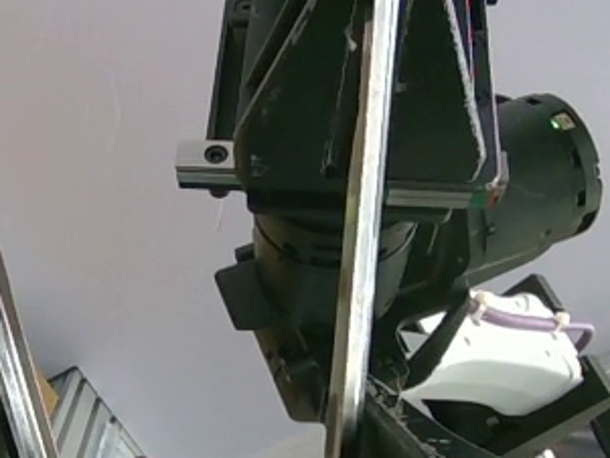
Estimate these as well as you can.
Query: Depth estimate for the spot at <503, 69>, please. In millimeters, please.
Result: 798 mm
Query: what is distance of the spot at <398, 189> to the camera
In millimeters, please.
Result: 191 mm
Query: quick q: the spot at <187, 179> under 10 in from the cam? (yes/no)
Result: yes
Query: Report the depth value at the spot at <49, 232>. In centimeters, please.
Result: 80.5 cm
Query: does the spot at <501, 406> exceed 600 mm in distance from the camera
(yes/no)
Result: no
